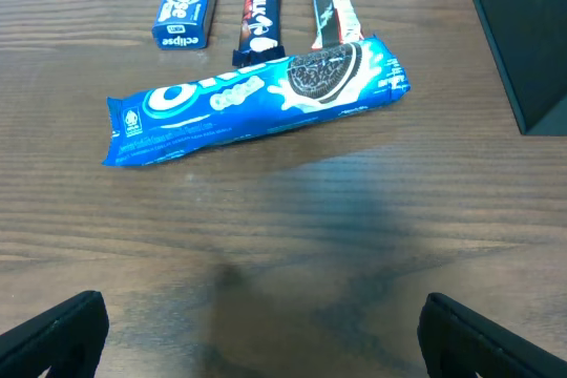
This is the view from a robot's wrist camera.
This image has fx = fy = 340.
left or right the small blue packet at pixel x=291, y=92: right
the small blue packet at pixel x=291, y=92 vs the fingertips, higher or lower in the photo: higher
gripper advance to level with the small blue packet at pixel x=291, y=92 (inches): 5
